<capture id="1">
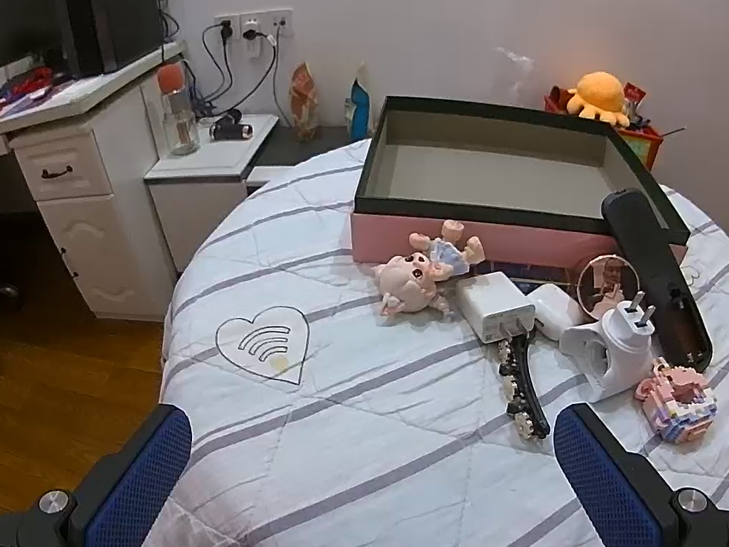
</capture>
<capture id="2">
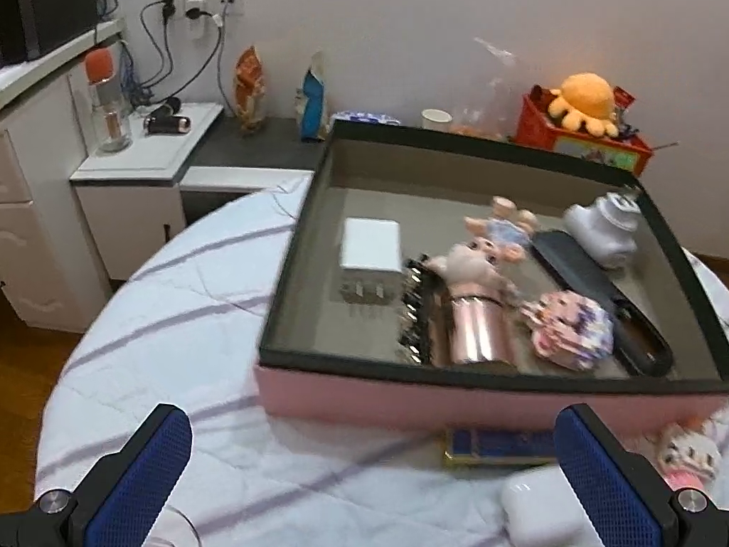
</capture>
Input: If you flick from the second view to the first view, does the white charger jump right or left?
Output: right
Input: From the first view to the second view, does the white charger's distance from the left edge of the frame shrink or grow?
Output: shrink
